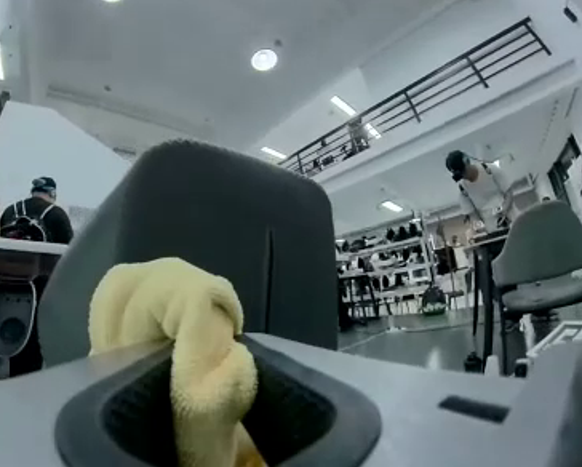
Input: From the camera, how far is the spot at pixel 365,66? Answer in cm. Roughly is fine.
Output: ~482 cm
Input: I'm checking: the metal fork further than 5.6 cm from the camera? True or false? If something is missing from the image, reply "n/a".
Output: n/a
Input: Tell me if the bunched yellow cloth is beyond 5 cm from the camera. True or false? If something is missing from the image, reply "n/a".
Output: true
